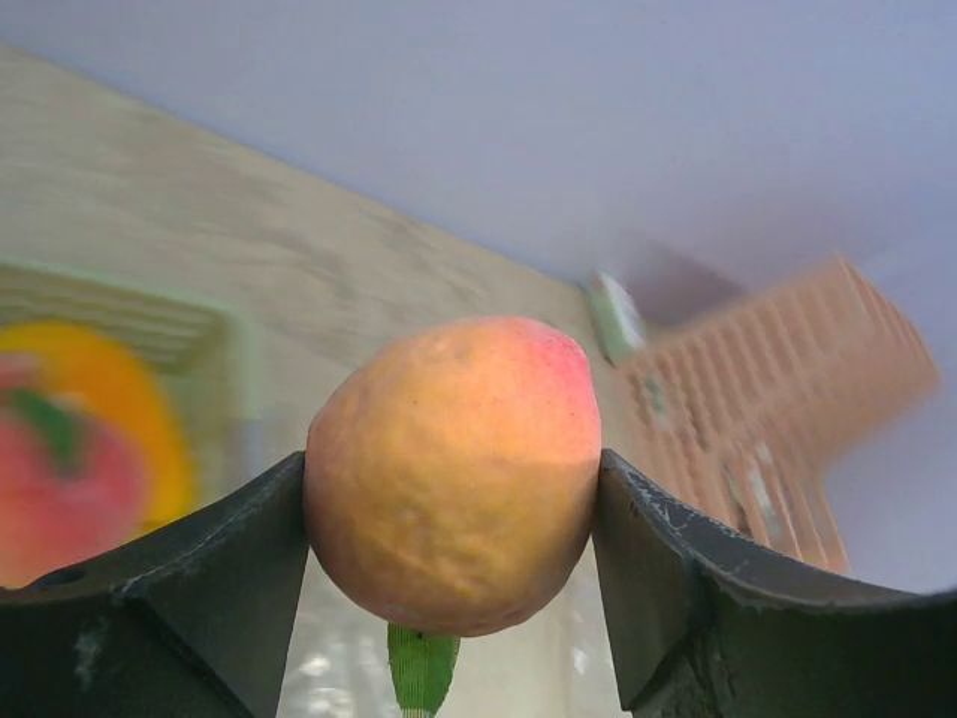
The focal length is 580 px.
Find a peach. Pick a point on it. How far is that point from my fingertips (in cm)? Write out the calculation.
Where the fingertips would meet: pixel (453, 462), depth ≈ 14.8 cm
Peach: pixel (456, 434), depth ≈ 10.9 cm
Ahead = object depth - fingertip depth = 10.9 - 14.8 = -3.9 cm
Right of the fingertips ≈ 0.3 cm
Down from the fingertips ≈ -1.2 cm
Total distance = √(ahead² + right² + down²) = √((-3.9)² + 0.3² + (-1.2)²) = 4.1 cm
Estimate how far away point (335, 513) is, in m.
0.11
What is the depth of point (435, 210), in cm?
58.1
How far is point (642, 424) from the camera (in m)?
0.68
